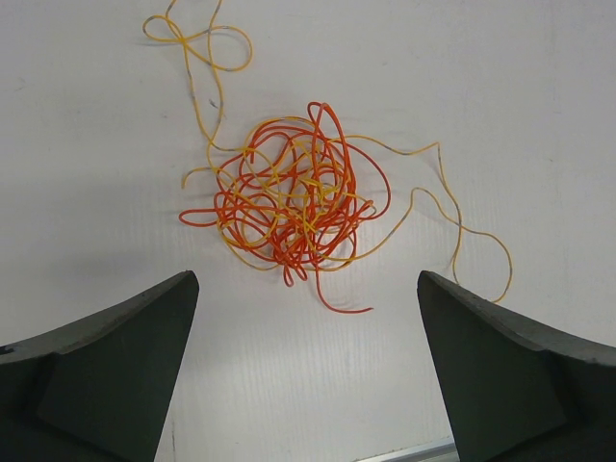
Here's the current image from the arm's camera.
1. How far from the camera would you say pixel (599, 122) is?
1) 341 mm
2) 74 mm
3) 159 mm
1) 341 mm
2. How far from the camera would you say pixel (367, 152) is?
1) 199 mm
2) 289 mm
2) 289 mm
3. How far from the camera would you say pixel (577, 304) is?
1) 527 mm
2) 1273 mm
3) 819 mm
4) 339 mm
4) 339 mm
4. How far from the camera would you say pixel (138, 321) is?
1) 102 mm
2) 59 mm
1) 102 mm
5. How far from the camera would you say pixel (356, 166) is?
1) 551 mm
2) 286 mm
2) 286 mm
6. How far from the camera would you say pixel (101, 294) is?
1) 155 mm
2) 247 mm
2) 247 mm
